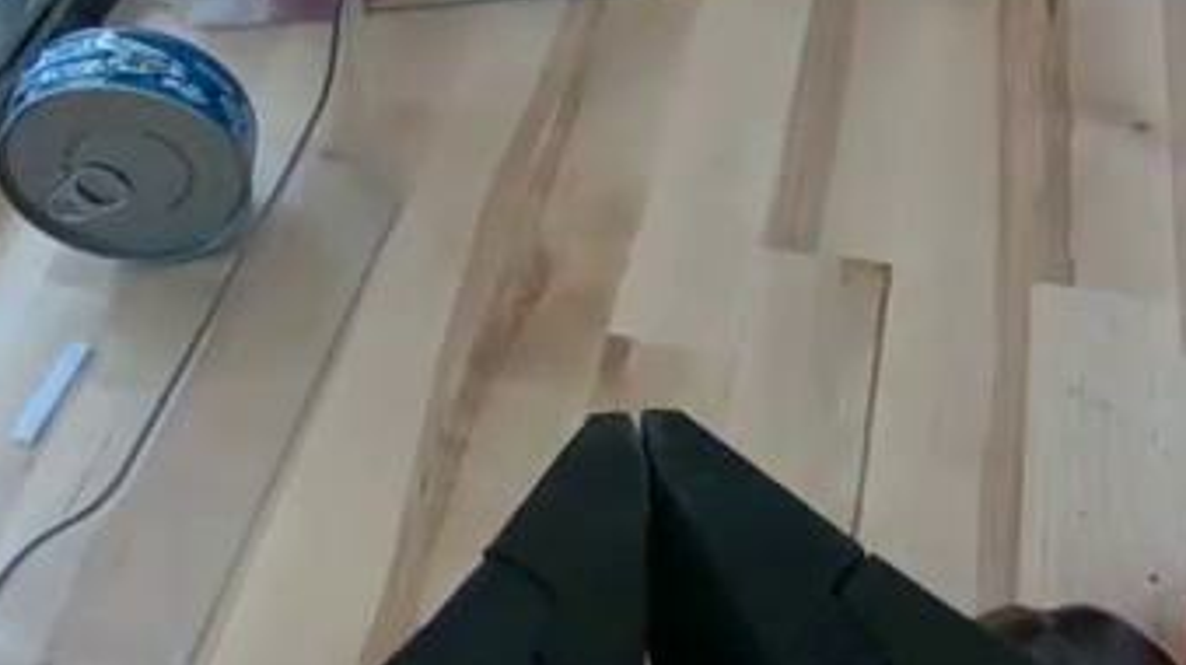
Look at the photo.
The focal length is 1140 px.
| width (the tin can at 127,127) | 8.2 centimeters |
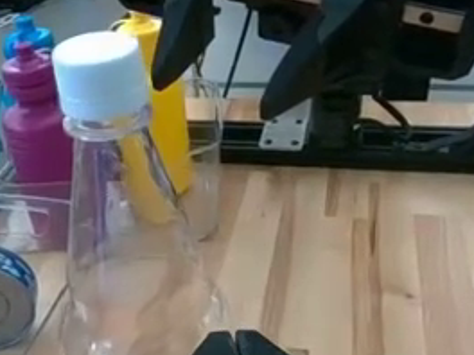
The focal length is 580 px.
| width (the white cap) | 3.0 centimeters |
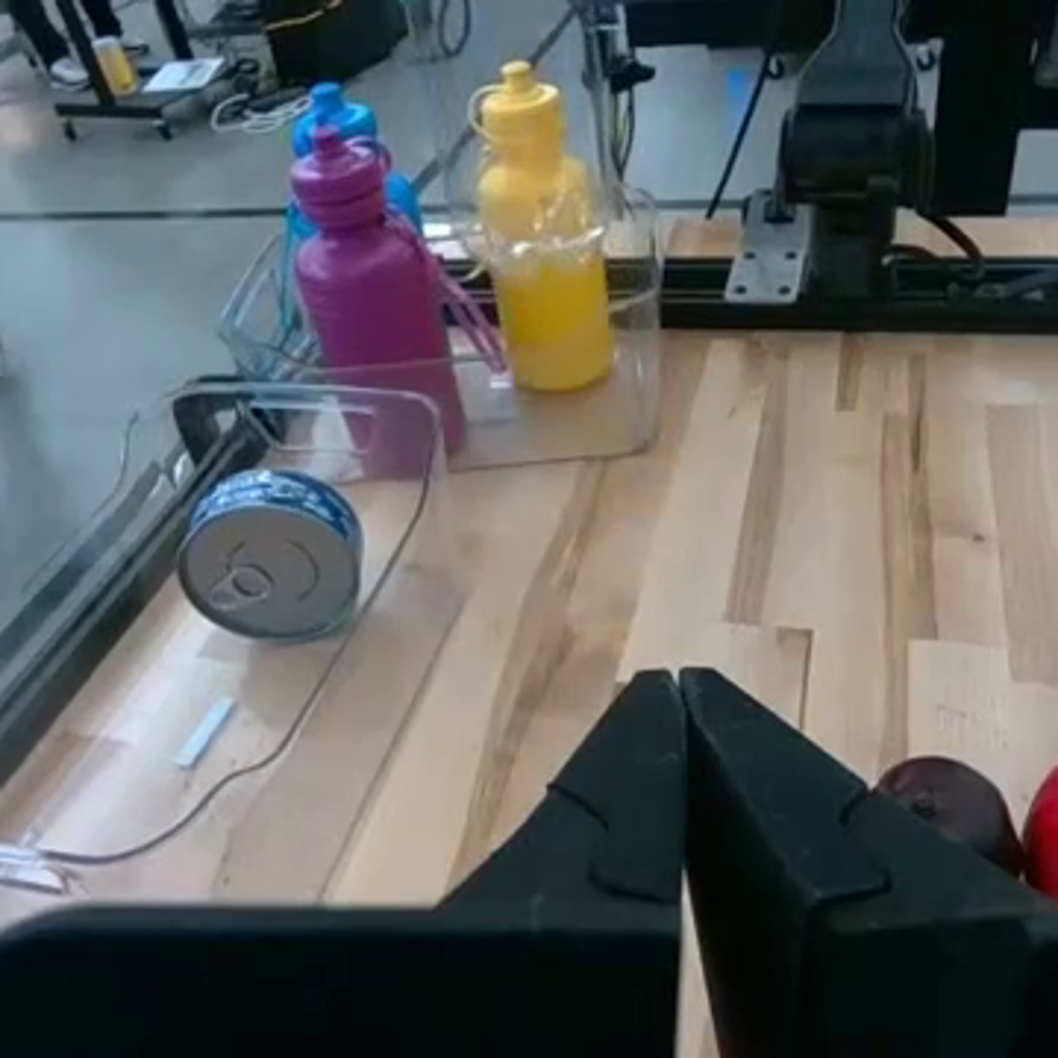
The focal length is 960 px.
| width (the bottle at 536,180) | 6.6 centimeters |
